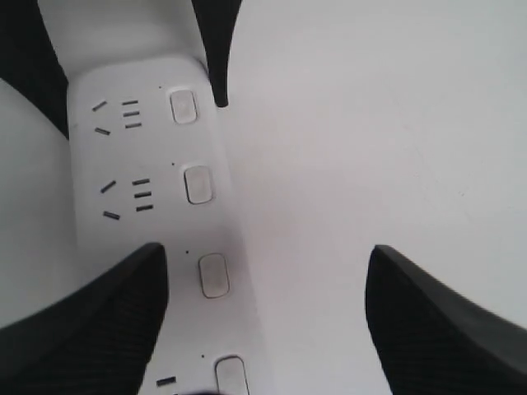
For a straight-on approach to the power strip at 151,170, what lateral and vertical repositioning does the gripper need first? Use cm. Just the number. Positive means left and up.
+5.2, +1.2
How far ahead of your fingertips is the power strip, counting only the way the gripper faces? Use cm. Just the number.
7.6
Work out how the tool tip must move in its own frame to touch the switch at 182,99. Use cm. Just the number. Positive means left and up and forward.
+4.0, +4.1, +10.1
